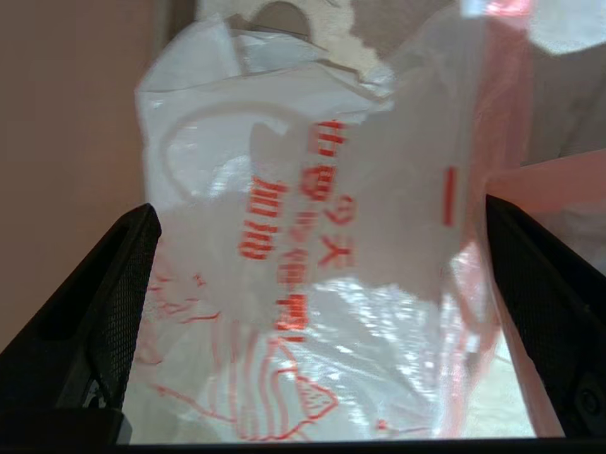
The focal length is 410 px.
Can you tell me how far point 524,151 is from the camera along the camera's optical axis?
309mm

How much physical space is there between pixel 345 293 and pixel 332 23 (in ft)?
0.663

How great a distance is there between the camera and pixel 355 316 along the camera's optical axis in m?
0.272

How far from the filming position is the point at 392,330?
0.279 m

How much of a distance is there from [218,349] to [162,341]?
0.052m

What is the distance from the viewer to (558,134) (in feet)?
0.984

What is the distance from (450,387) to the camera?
0.909ft

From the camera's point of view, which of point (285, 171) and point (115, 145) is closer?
point (285, 171)

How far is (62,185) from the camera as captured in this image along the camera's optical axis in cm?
30.2

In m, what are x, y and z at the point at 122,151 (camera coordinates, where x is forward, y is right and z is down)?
(0.348, -0.157, -0.066)

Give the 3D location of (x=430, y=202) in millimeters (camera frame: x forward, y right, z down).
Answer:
(261, 78, -15)

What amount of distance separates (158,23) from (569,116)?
1.052 feet

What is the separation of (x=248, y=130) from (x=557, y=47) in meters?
0.216

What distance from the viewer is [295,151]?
246 mm

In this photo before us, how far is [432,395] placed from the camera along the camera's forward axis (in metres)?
0.281

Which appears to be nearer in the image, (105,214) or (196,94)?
(196,94)

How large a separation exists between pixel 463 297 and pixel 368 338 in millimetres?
67

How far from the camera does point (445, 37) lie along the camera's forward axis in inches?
10.71

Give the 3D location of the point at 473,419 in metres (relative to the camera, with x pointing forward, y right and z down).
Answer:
(0.400, 0.161, 0.184)

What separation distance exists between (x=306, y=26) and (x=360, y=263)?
18.9 cm
